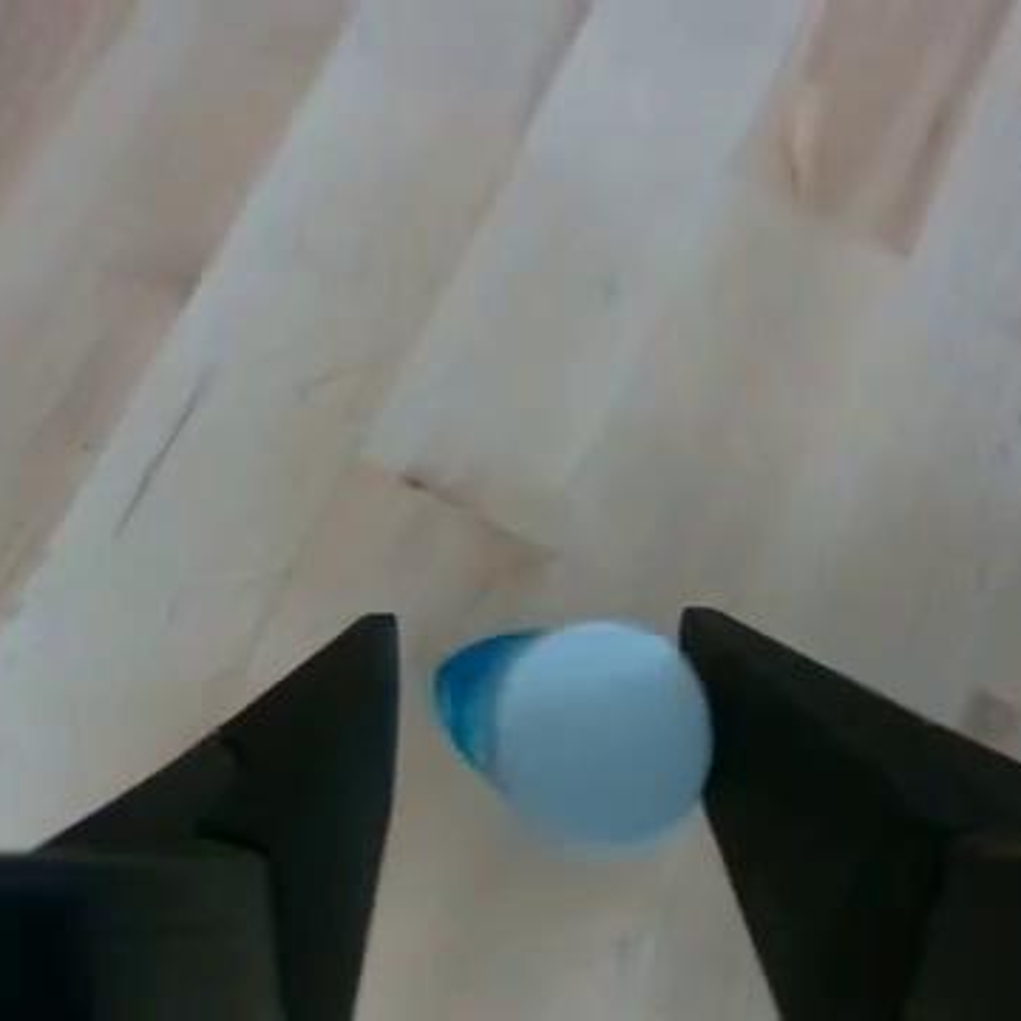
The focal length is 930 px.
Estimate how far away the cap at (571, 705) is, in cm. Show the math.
Actual size ≈ 2.0 cm
Edges: (562, 628), (587, 842)
Size in the image = √((587 − 562)² + (842 − 628)²) = 215 px
Depth = focal length × actual size ÷ size in the image = 930 × 2.0 ÷ 215 = 8.7 cm
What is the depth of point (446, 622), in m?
0.179
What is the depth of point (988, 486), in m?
0.189
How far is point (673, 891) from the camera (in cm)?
17.2
